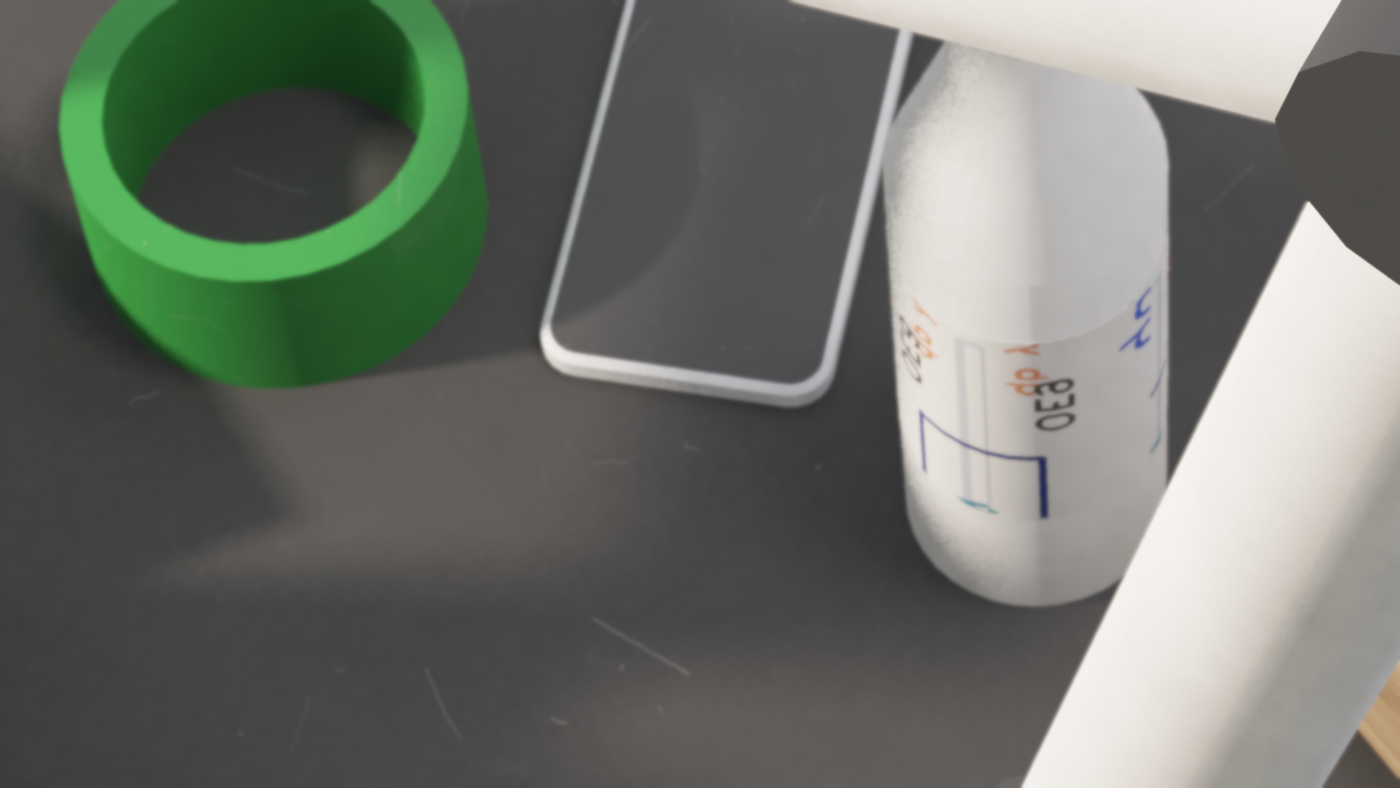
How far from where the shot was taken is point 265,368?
4.476ft

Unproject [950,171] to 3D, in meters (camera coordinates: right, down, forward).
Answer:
(0.052, -0.046, 1.200)

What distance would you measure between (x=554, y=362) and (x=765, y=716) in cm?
10.6

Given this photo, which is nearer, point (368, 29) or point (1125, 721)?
point (1125, 721)

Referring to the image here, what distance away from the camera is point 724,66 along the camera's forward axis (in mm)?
1401

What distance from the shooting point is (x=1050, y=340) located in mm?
1230

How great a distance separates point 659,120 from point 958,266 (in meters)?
0.197

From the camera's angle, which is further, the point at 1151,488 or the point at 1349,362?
the point at 1151,488

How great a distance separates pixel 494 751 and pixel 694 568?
0.212 feet

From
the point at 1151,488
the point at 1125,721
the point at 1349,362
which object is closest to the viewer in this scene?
the point at 1349,362

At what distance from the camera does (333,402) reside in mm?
1369

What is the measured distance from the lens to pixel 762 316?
1364 millimetres

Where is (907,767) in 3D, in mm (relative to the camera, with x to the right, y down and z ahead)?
(47, 84, 1310)

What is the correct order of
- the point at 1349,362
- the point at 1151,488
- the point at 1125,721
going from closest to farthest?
the point at 1349,362 → the point at 1125,721 → the point at 1151,488

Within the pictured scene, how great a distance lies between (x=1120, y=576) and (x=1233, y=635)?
0.381m

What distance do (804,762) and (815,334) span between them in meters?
0.109

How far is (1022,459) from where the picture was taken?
1.272 m

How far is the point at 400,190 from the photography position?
134.1 centimetres

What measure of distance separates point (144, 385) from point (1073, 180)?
278mm

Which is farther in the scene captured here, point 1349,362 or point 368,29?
point 368,29

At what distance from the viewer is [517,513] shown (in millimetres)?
1350

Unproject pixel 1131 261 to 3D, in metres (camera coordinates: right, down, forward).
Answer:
(0.090, -0.028, 1.220)

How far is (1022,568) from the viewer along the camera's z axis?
1314 millimetres
